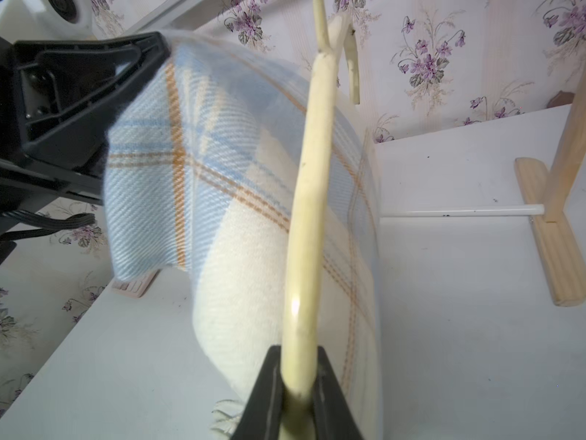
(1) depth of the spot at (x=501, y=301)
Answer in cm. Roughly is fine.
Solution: 27
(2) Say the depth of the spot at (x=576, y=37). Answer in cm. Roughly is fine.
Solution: 40
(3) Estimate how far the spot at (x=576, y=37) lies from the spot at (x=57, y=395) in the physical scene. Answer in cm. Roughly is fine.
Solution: 105
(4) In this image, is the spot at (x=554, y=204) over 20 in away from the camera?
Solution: No
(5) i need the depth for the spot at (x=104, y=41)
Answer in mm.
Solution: 131
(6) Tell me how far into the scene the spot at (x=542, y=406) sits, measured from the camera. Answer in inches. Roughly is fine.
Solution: 8
